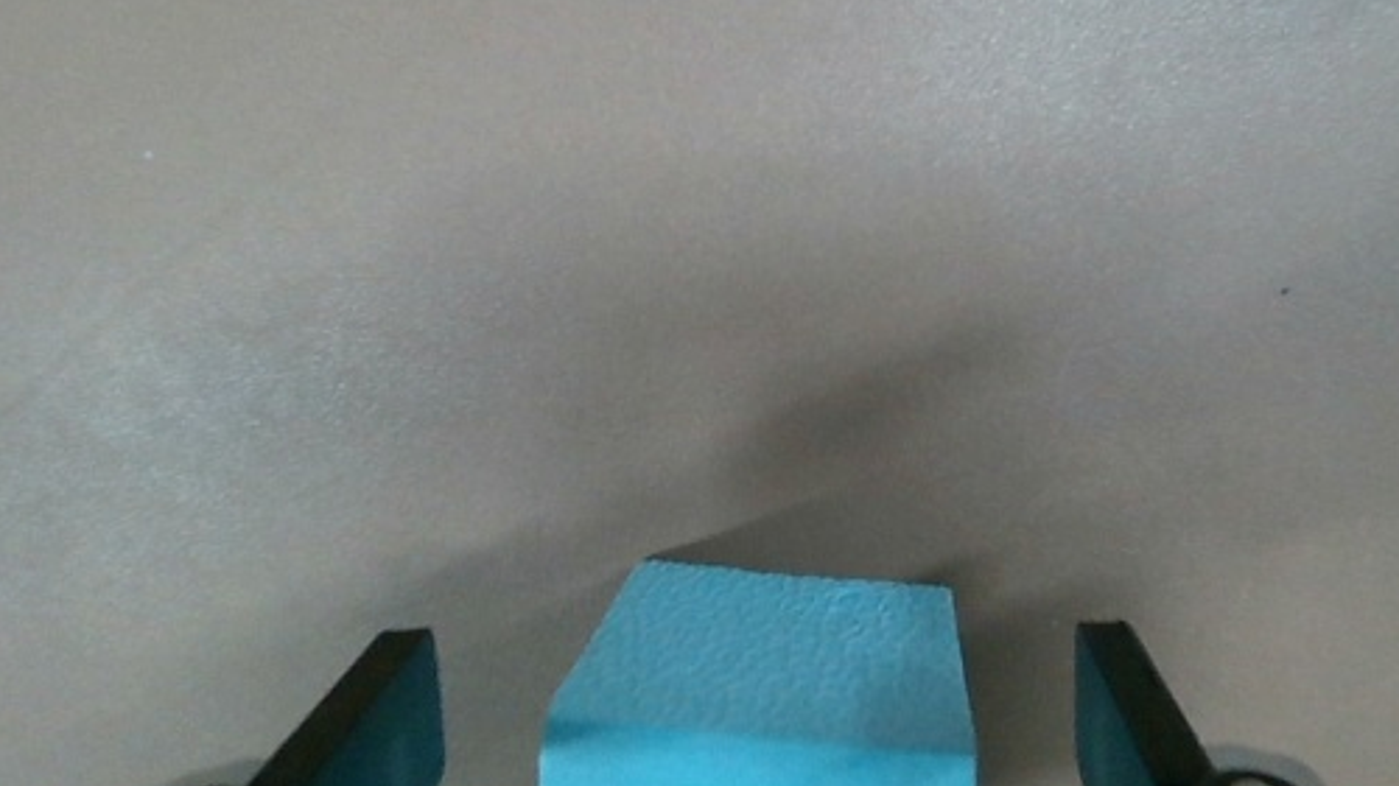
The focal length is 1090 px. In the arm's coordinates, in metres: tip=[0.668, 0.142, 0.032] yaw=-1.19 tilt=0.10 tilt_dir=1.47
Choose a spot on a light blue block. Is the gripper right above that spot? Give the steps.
Light blue block: at (759, 737)
Going straight down, the gripper lands at: (761, 639)
Gap right in the picture ≈ 0.004 m
Gap up in the picture ≈ -0.001 m
Picture right, in the arm's axes = (cos(yaw), sin(yaw)) = (cos(-1.19), sin(-1.19)) = (0.372, -0.928)
Picture up, in the arm's axes = (-sin(yaw), cos(yaw)) = (0.928, 0.372)
Move = gap right × picture right + gap up × picture up = 0.004 × (0.372, -0.928) + (-0.001) × (0.928, 0.372) = (0.001, -0.004) m
New position = tip + move = (0.668, 0.142) + (0.001, -0.004) = (0.669, 0.138) m
Length of the move = √(0.001² + (-0.004)²) = 0.004 m
Lined up (within 0.02 m)? 0.004 < 0.02, so yes
